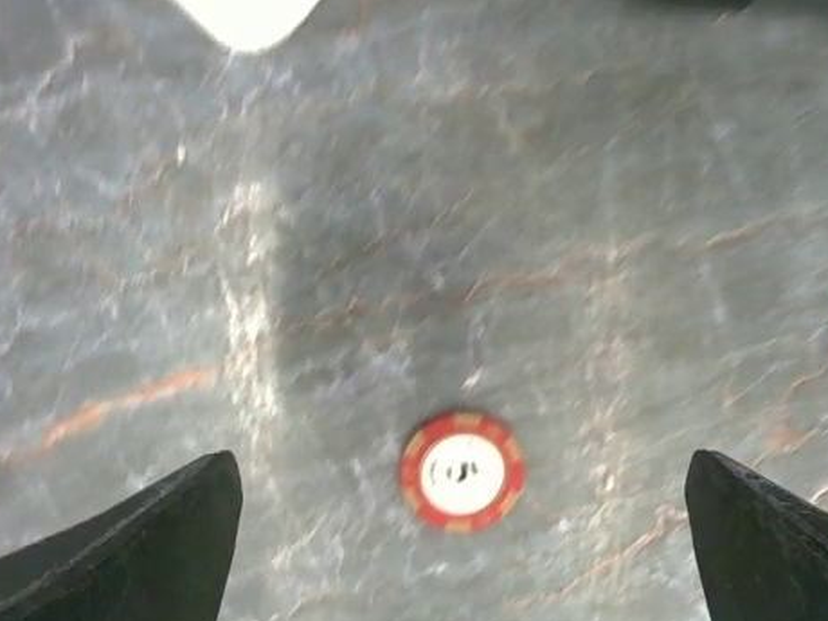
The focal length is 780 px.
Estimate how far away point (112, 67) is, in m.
0.21
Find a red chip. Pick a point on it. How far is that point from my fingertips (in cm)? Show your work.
Where the fingertips would meet: pixel (460, 472), depth ≈ 14.9 cm
Red chip: pixel (461, 461), depth ≈ 24.6 cm
Ahead = object depth - fingertip depth = 24.6 - 14.9 = 9.7 cm
Right of the fingertips ≈ -0.1 cm
Down from the fingertips ≈ 0.9 cm
Total distance = √(ahead² + right² + down²) = √(9.7² + (-0.1)² + 0.9²) = 9.7 cm
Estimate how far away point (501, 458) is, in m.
0.25
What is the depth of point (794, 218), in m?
0.24
